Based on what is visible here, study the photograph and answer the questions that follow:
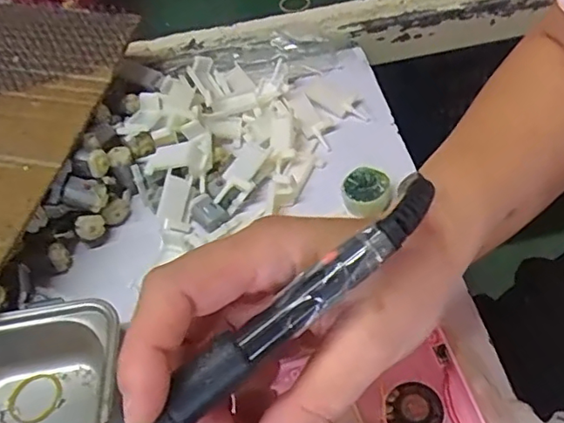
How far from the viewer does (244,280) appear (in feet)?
0.602

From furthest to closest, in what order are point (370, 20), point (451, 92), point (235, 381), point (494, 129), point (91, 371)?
point (451, 92), point (370, 20), point (91, 371), point (494, 129), point (235, 381)

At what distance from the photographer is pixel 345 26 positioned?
51.2 cm

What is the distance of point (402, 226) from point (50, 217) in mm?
285

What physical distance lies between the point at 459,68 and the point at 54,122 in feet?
1.261

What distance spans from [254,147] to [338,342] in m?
0.251

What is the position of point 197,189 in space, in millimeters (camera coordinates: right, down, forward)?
(-62, -16, 417)

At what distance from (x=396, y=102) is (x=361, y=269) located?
420mm

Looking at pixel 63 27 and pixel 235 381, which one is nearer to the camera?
pixel 235 381

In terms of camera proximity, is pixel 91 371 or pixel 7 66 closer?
pixel 91 371

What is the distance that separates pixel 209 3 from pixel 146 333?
0.531m

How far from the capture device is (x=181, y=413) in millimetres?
176

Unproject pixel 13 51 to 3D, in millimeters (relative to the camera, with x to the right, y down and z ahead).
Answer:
(-207, -124, 449)

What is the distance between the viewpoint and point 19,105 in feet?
1.375

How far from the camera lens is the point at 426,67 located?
21.83 inches

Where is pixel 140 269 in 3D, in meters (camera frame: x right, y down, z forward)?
(-0.095, 0.039, 0.385)

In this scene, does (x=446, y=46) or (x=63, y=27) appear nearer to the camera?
(x=63, y=27)

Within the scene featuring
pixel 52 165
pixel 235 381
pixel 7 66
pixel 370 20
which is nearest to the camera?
pixel 235 381

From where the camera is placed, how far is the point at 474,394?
26.7cm

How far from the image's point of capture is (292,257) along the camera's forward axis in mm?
190

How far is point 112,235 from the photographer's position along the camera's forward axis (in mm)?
411

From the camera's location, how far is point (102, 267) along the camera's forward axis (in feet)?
1.292

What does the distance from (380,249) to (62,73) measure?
0.340m
